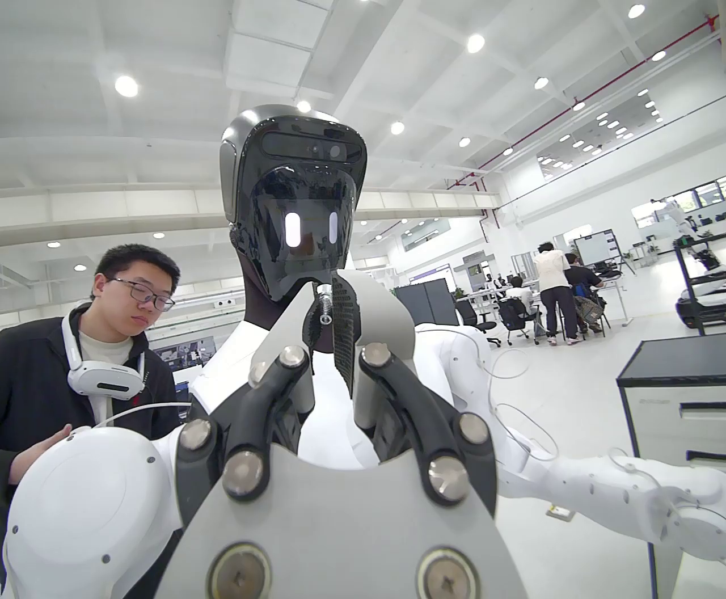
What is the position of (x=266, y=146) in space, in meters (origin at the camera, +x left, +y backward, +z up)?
(0.078, -0.255, 0.136)

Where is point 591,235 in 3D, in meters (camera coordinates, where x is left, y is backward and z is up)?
(-4.581, -4.827, 1.039)

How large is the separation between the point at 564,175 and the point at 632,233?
178.0cm

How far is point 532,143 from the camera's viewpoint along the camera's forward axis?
5600 millimetres

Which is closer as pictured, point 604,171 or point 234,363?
point 234,363

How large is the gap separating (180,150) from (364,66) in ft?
8.828

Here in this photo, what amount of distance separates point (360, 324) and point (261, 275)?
0.246 m

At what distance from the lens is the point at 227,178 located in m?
0.290

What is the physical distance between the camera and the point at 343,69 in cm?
335.9

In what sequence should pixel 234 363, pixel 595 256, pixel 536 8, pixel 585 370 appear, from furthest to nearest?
1. pixel 595 256
2. pixel 536 8
3. pixel 585 370
4. pixel 234 363

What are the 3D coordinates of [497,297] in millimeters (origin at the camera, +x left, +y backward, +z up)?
(-2665, -4804, -132)

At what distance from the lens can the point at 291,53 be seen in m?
2.898

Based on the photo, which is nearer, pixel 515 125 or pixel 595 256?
pixel 595 256

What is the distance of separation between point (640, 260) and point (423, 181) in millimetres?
4394

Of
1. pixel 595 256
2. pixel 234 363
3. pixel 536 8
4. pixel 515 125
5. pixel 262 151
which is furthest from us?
pixel 515 125

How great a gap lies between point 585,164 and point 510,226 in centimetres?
186.6

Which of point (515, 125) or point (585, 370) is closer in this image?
point (585, 370)

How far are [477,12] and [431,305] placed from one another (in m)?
3.832

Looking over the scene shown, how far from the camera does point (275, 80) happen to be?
314.8cm

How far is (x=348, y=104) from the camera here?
3663 millimetres

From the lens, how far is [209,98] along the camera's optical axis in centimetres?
318.1

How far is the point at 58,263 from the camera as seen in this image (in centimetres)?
460.2

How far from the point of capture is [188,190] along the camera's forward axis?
421.4 centimetres
